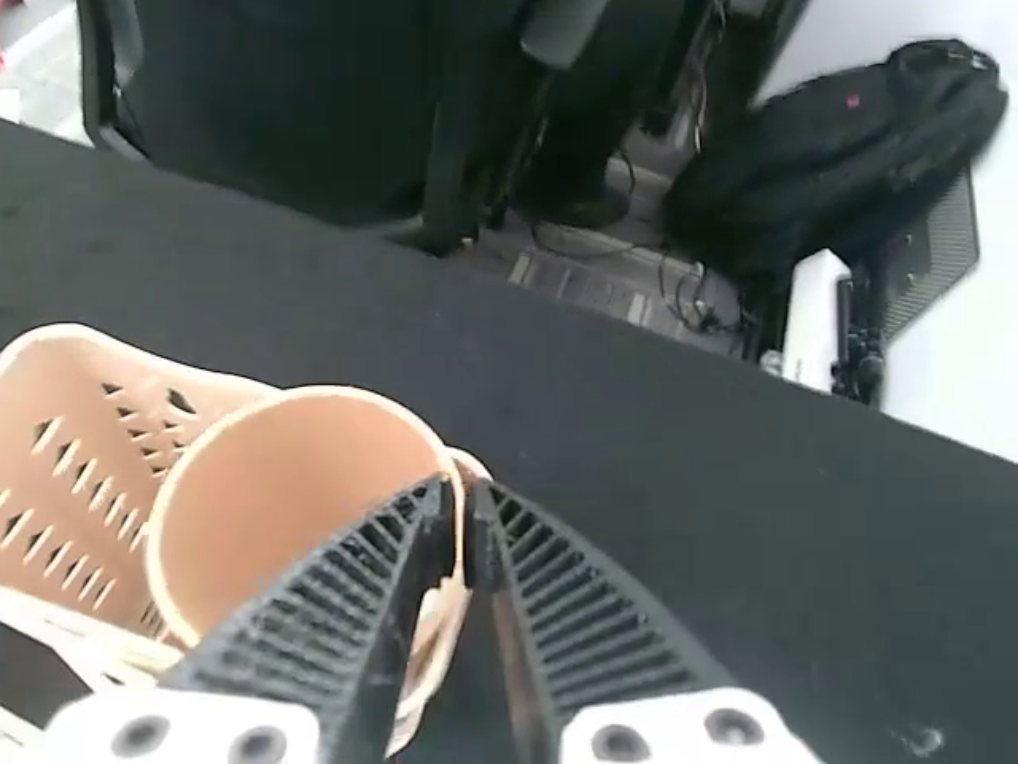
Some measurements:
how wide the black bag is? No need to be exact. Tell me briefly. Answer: Approximately 291 millimetres.
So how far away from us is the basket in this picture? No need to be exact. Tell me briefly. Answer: 229 millimetres or so.
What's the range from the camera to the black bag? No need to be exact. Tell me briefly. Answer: About 1072 millimetres from the camera.
